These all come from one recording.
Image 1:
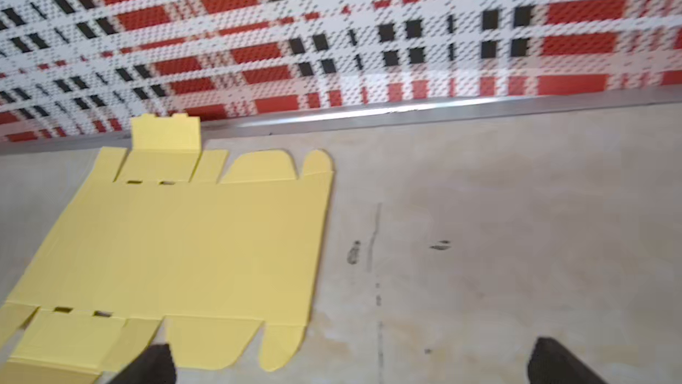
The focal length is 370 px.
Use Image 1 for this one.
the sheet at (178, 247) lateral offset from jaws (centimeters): 17.2 left
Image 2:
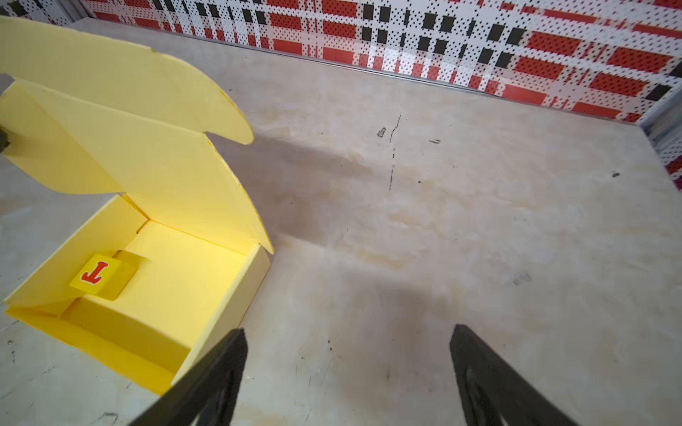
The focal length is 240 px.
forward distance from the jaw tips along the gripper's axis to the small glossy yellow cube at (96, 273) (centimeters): 9.8
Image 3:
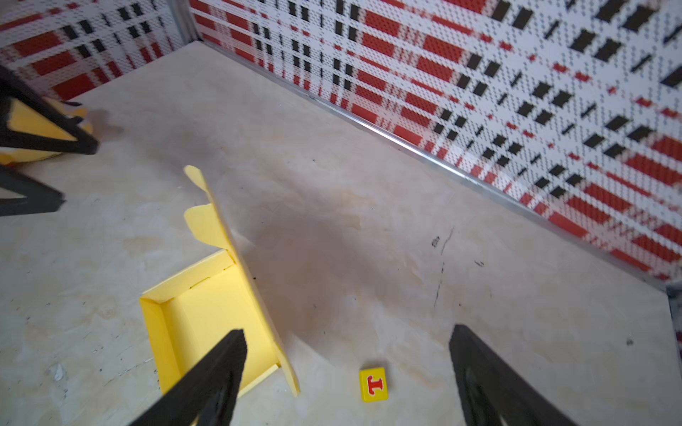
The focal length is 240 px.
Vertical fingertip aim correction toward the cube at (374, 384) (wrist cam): down
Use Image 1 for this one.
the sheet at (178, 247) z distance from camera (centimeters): 38.4
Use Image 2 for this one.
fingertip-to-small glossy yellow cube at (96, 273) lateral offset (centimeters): 21.0 left
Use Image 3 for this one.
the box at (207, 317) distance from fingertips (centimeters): 29.3
